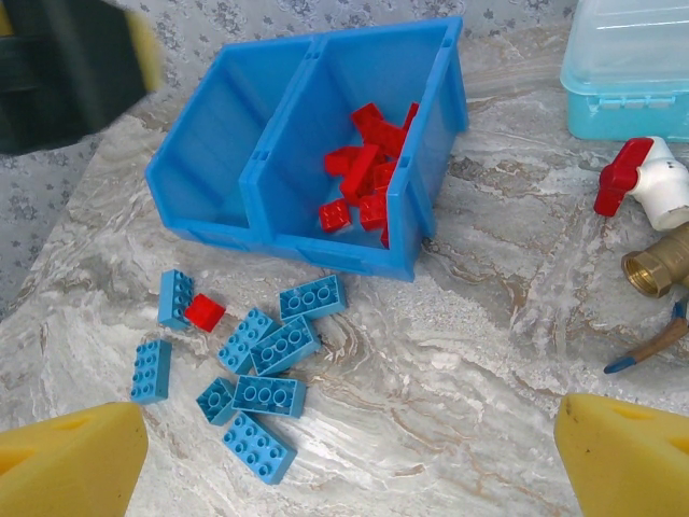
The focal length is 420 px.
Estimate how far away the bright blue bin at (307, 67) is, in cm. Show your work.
Physical size ≈ 24.6 cm
Edge pixels: (285, 255), (330, 31)
Size in the image = √((330 - 285)² + (255 - 31)²) = 228 px
Distance = focal length · physical size / size in the image = 420 · 24.6 / 228 = 45.3 cm
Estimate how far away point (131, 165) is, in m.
0.691
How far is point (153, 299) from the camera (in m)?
0.526
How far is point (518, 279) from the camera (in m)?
0.370
